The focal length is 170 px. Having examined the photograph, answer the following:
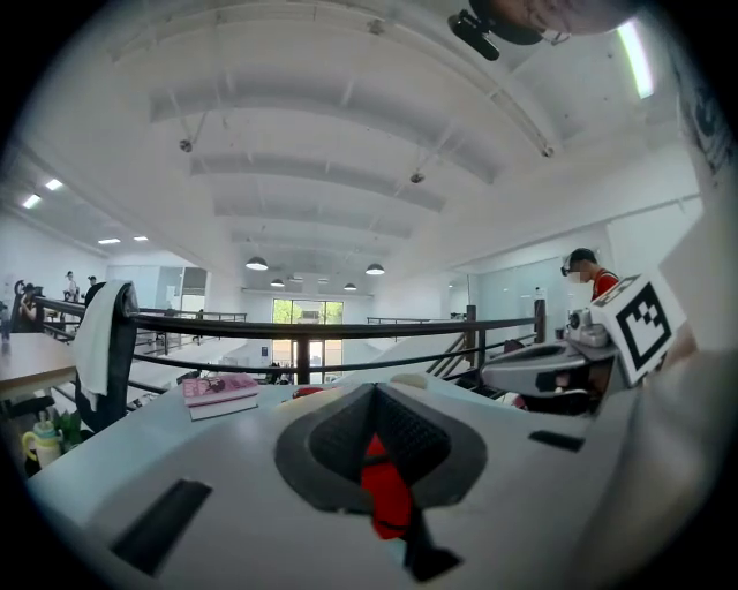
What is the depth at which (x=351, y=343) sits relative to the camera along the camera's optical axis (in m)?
8.649

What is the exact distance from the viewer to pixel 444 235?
4056 millimetres

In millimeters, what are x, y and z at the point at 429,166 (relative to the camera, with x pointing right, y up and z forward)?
(1063, 2360, 2714)

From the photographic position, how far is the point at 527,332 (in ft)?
11.371

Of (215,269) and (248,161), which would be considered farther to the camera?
(215,269)

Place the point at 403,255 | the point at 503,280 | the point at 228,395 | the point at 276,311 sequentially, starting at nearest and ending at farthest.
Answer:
the point at 228,395 → the point at 503,280 → the point at 403,255 → the point at 276,311

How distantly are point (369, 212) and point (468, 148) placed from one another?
2.828m

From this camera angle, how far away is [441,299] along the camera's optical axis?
4670mm

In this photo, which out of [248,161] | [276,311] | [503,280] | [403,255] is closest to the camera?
[248,161]

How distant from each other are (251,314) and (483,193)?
875.3 centimetres

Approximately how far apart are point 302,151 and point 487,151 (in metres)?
3.153

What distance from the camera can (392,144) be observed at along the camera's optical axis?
2325 mm

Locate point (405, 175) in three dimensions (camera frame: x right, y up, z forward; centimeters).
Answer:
(66.5, 236.7, 306.3)

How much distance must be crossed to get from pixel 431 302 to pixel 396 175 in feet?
11.467

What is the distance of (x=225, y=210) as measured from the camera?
353.4cm

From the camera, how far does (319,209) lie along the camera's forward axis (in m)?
4.185

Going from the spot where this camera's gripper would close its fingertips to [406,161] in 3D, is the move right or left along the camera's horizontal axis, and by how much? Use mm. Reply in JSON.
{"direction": "right", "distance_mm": 619}

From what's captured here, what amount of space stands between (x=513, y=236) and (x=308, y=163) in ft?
13.014

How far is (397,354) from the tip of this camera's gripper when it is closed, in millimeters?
2889

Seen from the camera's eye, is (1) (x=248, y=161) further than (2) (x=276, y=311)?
No

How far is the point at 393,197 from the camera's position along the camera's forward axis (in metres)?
3.406

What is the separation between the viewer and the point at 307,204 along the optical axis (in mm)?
3984

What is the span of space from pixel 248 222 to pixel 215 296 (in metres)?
2.603

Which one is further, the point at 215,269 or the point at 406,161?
the point at 215,269

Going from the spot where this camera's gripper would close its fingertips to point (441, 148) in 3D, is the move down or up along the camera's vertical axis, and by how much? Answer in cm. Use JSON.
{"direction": "up", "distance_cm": 236.4}

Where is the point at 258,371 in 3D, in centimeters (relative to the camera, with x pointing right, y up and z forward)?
(-57.6, -39.9, 75.0)

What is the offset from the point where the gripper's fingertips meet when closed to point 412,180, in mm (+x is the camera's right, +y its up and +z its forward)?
(555, 1646, 2046)
